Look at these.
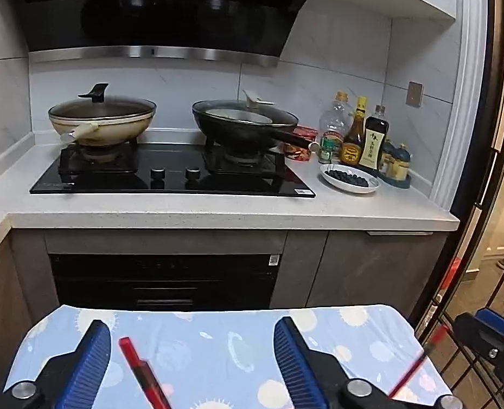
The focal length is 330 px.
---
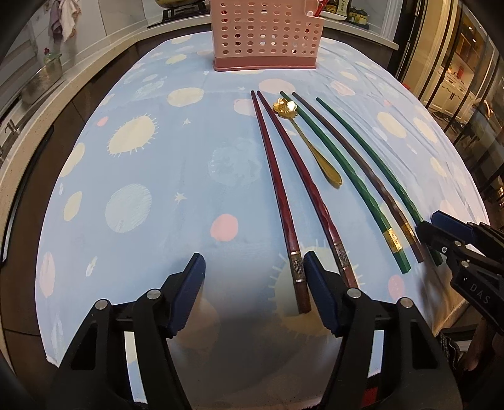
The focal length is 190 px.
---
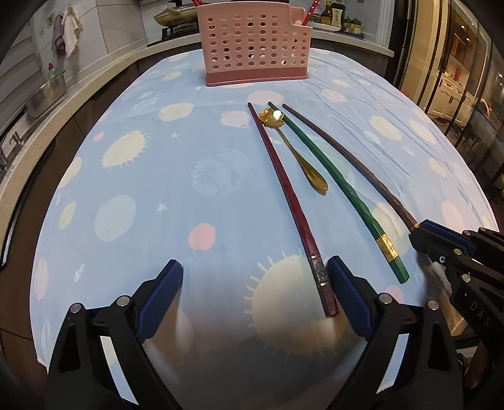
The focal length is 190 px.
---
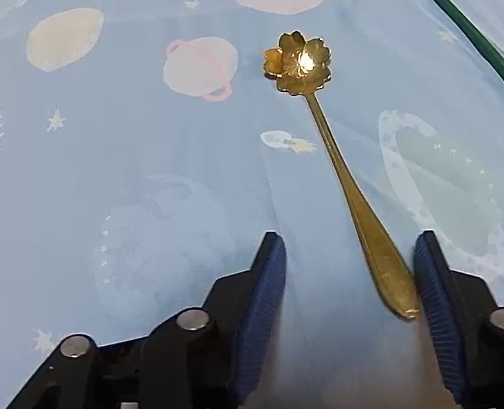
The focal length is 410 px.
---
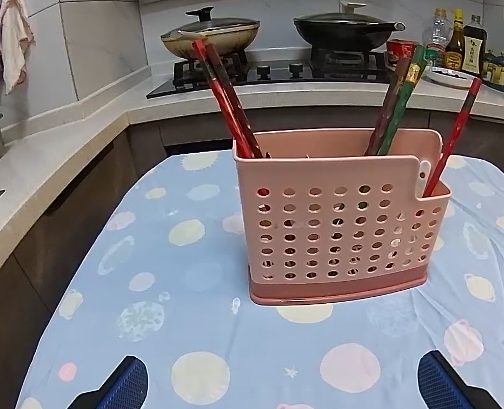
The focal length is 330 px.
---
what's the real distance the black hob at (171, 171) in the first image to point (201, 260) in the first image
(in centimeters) 28 centimeters
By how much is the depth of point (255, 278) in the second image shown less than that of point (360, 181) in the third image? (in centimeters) 3 centimeters
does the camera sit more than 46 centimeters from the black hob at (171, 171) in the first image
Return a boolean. true
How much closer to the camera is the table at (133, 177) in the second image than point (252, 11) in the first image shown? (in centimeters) 81 centimeters
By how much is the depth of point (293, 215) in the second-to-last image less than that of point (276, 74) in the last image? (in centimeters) 82 centimeters
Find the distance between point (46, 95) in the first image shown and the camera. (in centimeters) 102 centimeters
